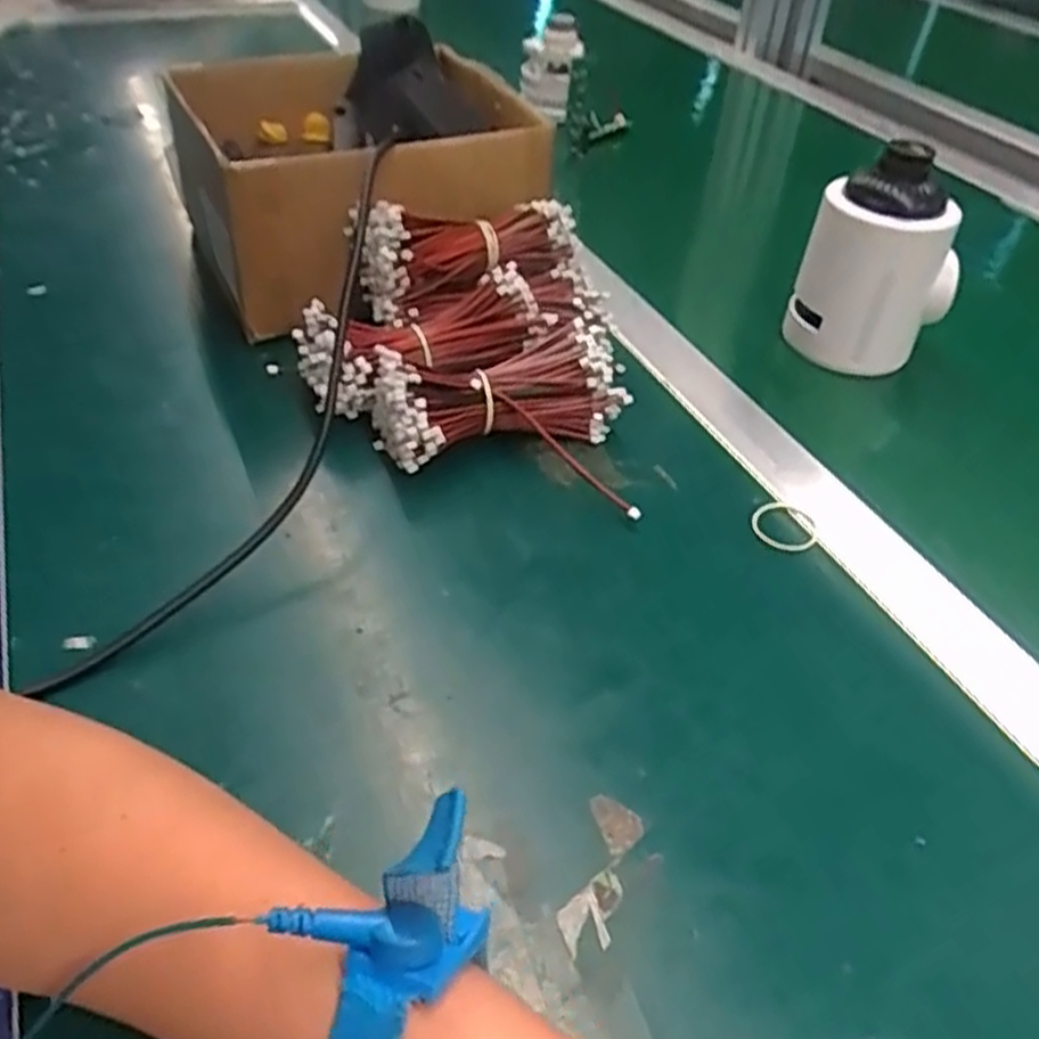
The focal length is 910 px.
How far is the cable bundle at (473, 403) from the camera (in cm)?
47.3
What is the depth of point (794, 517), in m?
0.441
